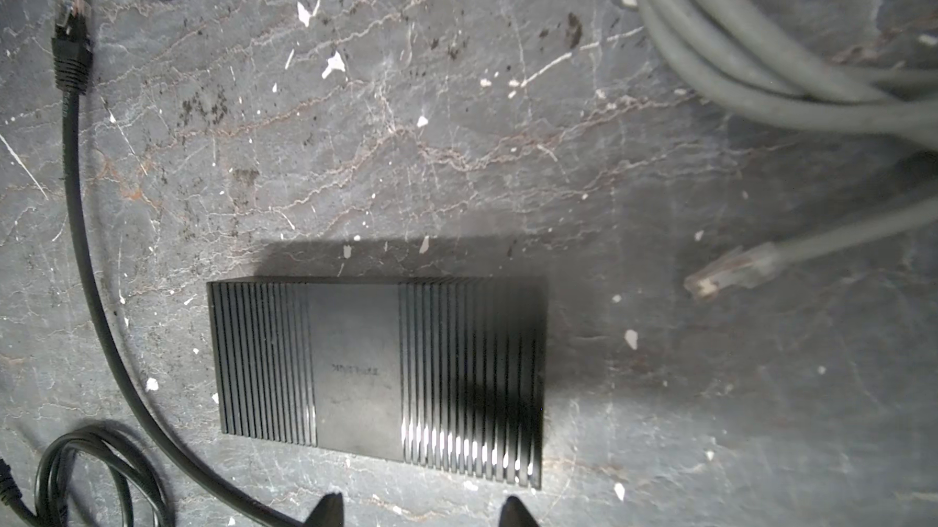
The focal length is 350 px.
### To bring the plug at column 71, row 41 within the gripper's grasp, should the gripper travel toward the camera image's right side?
no

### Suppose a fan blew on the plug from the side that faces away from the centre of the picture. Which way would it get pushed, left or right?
right

